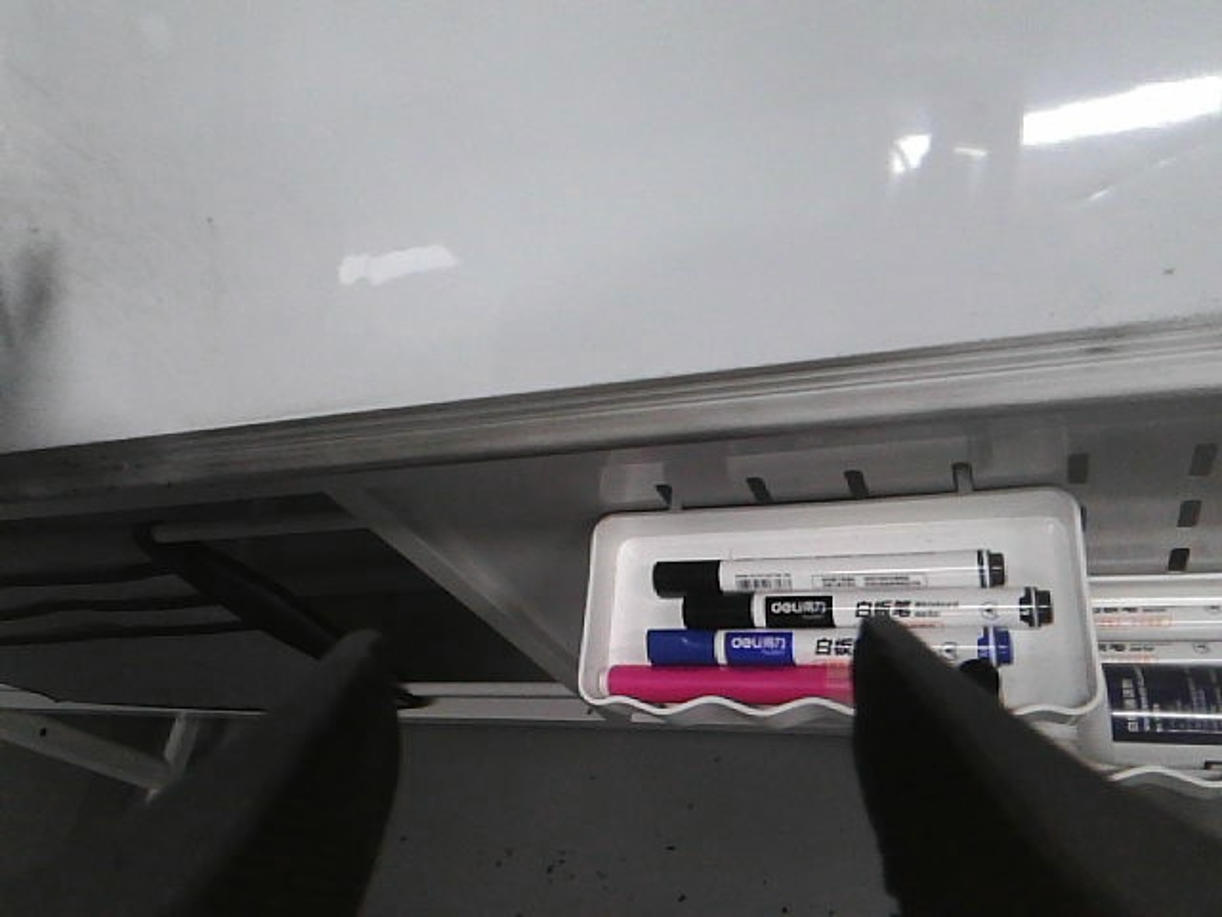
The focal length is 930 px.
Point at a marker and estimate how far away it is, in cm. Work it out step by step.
Location: (930, 568)
Edge pixels: (653, 579), (1003, 568)
Apparent size = sqrt((1003 - 653)^2 + (579 - 568)^2) = 350 px
Physical size: about 14.3 cm
Distance = focal length * physical size / apparent size = 930 * 14.3 / 350 = 38.0 cm
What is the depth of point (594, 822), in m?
1.098
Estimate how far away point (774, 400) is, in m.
0.258
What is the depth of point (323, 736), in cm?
8.7
